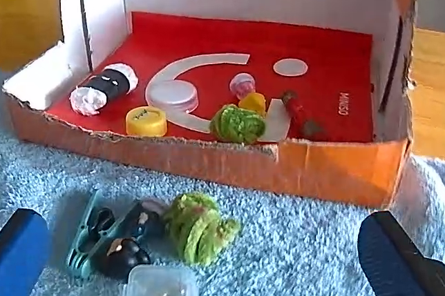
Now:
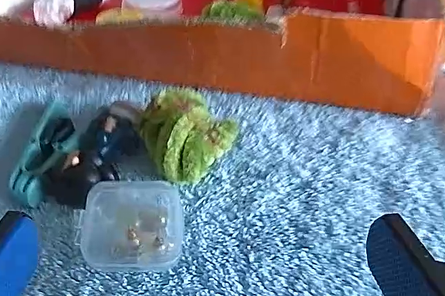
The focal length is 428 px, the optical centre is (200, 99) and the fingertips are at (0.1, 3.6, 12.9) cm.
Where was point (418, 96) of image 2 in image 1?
[384, 194]
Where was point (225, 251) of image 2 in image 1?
out of view
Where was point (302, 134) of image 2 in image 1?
[290, 224]
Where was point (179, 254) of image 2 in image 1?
out of view
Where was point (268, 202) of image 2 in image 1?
[259, 280]
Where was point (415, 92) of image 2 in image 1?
[381, 191]
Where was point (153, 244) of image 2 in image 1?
out of view
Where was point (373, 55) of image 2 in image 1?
[347, 168]
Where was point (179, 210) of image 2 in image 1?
[194, 285]
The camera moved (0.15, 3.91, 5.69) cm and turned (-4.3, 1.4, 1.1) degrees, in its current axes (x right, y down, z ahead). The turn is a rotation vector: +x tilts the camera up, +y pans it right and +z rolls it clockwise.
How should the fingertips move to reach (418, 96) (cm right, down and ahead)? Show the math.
Match in image 1: (384, 194)
Lens distortion: too large to triangulate
Estimated depth ≈ 18.5 cm
Right of the camera ≈ 10.4 cm
Down from the camera ≈ -0.1 cm
Offset = (right, down, depth) − fingertips = (10.4, -0.1, 18.5) − (0.1, 3.6, 12.9) = (10.3, -3.7, 5.6) cm
Between the fingers? no
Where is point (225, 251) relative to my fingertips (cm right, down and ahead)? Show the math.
Match in image 1: out of view, so can't triangulate
Estimated depth ≈ 14.3 cm
Right of the camera ≈ 0.9 cm
Down from the camera ≈ 5.3 cm
Offset = (right, down, depth) − fingertips = (0.9, 5.3, 14.3) − (0.1, 3.6, 12.9) = (0.8, 1.7, 1.4) cm
Between the fingers? no
